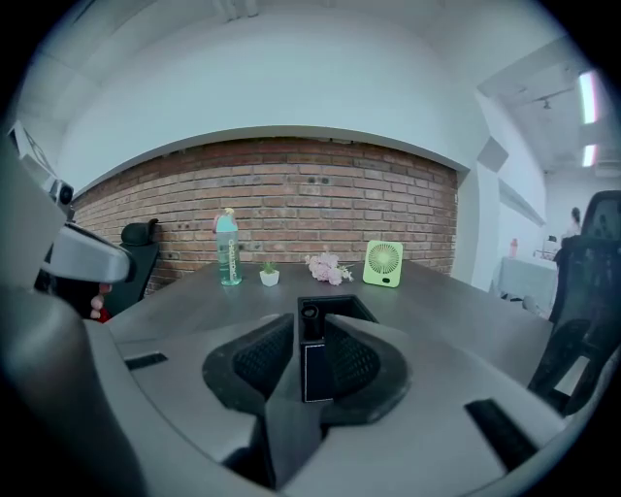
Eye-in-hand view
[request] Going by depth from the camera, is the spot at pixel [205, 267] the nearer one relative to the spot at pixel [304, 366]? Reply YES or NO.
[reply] NO.
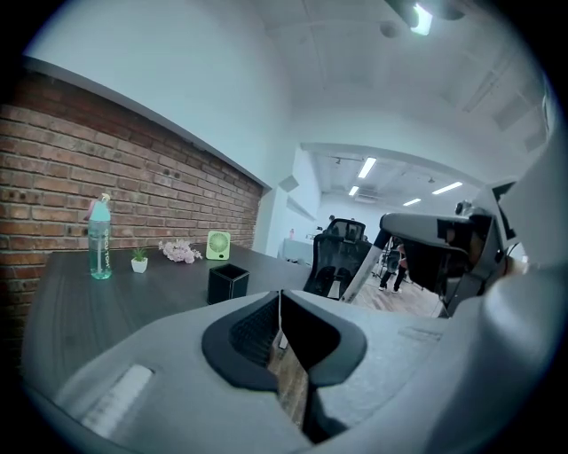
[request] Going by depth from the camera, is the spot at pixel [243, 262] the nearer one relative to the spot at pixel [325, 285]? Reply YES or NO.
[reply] YES.
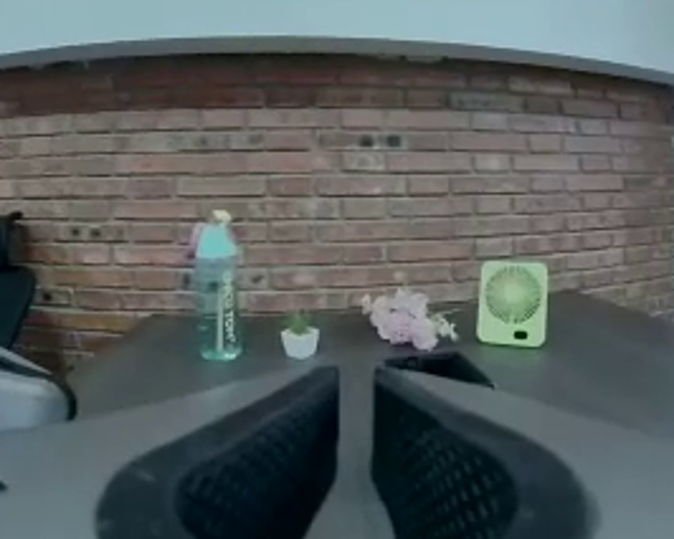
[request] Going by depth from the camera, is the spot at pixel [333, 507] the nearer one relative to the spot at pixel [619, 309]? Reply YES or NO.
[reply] YES.
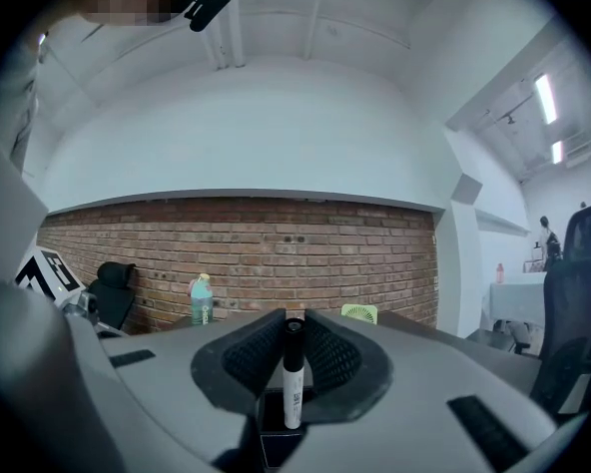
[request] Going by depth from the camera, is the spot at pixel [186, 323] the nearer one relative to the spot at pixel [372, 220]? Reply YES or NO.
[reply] YES.
